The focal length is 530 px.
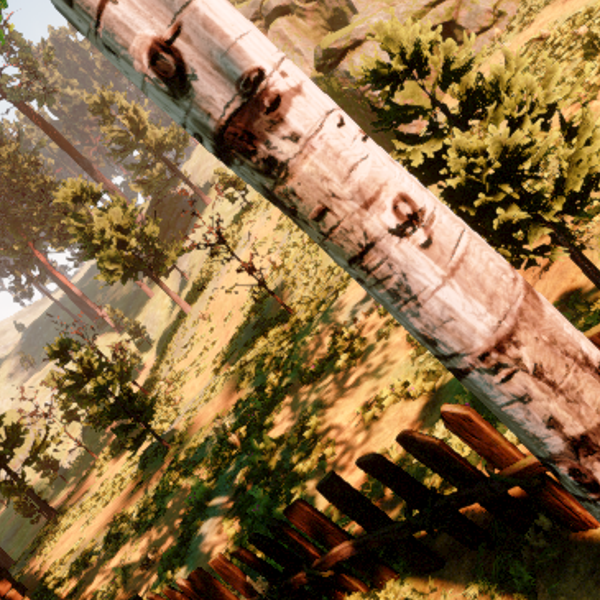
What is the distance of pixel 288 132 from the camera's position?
205 centimetres

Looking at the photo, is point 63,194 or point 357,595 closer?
point 357,595

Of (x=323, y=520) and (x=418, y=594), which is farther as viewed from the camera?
(x=323, y=520)

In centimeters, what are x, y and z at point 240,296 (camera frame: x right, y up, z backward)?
(-313, 29, -2646)

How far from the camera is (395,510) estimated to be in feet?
22.6

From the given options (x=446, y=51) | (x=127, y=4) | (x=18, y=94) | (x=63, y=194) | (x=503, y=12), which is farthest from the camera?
(x=18, y=94)

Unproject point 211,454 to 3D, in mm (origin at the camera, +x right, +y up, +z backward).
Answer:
(-2548, -4187, -14823)

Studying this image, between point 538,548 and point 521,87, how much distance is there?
3.49m

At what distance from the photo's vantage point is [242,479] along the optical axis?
1165 cm

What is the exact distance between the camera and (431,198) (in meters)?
2.31

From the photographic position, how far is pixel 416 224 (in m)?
2.22

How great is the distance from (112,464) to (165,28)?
85.6 ft

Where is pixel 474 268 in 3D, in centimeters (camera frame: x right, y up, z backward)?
(72, 15, -230)

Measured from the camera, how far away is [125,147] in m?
52.5

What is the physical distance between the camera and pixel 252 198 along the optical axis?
41387 millimetres

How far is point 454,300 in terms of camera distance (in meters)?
2.30

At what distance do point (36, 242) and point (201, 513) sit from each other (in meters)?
59.2

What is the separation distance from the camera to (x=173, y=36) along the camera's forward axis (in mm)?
1921

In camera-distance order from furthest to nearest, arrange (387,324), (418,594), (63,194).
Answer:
(63,194)
(387,324)
(418,594)

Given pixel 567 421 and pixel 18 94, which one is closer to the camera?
pixel 567 421

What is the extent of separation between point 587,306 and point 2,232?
208ft

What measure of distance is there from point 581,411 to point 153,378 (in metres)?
33.8

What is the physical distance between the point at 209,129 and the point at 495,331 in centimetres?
147
